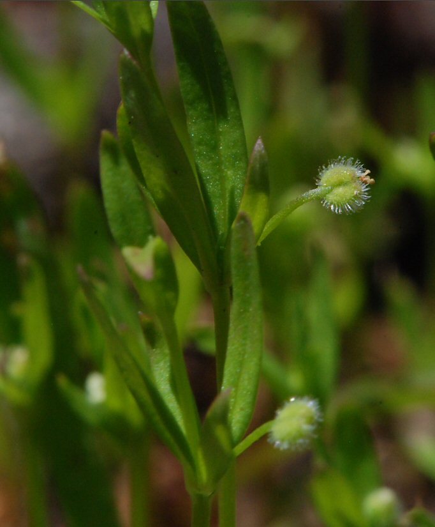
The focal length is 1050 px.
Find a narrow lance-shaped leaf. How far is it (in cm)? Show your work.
Position in the image: (166, 168)
Edge pixels: (122, 57), (210, 281)
Span in the image = √((210 - 122)² + (281 - 57)²) = 241 px
True span ≈ 1.1 cm
Distance from the camera = focal length × true span / span in the image = 1050 × 1.1 / 241 = 4.8 cm
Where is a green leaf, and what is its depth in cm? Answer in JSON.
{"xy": [243, 328], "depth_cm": 4.6}
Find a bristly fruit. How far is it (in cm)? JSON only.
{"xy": [345, 185], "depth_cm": 4.6}
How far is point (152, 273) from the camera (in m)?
0.045
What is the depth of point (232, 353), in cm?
4.7
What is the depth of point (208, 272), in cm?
4.7
